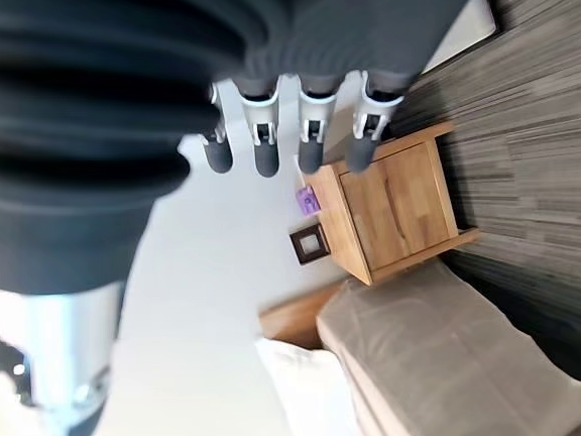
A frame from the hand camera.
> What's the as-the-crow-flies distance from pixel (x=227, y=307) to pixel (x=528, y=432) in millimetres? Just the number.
896
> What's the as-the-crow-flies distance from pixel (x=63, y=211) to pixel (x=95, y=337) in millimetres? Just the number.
46
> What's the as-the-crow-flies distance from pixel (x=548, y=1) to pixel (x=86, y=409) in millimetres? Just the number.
912
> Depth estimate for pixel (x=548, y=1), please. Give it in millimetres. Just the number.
642
